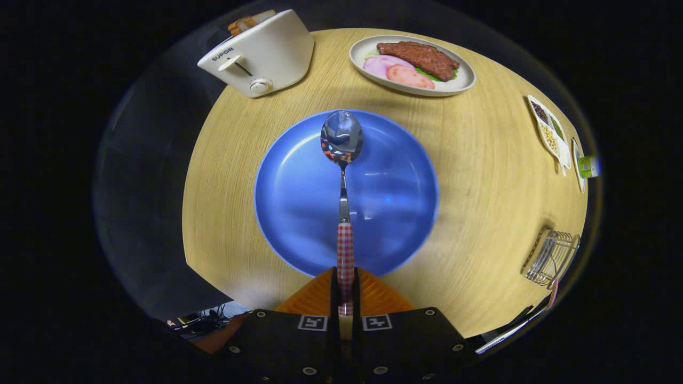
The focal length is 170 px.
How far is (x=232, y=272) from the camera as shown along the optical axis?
0.784 feet

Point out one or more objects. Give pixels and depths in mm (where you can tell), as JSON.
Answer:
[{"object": "pale wood-grain worktop", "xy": [480, 176], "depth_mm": 171}, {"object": "spoon", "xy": [342, 176]}, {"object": "wire cutlery holder", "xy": [552, 257]}]

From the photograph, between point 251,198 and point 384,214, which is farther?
point 251,198

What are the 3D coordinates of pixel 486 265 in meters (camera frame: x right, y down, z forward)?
(0.190, 0.104, 0.163)

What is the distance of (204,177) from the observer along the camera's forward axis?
0.25 metres

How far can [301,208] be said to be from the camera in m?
0.20

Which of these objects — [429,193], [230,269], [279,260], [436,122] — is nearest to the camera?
[429,193]

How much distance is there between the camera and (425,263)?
183mm

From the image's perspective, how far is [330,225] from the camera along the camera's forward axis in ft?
0.65

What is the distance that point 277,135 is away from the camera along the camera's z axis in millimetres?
221

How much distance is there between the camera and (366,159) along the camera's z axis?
189mm

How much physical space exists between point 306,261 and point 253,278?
130 mm

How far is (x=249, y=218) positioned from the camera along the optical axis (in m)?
0.23

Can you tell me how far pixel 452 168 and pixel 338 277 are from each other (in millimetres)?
182

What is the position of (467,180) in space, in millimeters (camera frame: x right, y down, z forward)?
(146, -26, 175)

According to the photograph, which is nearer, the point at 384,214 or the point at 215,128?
the point at 384,214

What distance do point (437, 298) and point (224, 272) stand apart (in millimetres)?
360

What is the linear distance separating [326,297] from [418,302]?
0.550ft
